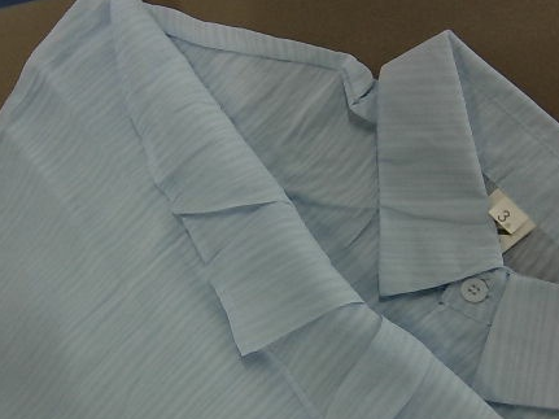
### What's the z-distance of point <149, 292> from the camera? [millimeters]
360 millimeters

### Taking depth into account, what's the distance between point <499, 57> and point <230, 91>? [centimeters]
14.6 centimeters

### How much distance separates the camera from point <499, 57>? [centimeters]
31.0 centimeters

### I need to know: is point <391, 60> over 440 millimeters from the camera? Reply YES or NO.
NO

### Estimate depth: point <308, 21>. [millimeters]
342 millimeters

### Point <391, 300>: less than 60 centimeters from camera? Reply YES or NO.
YES

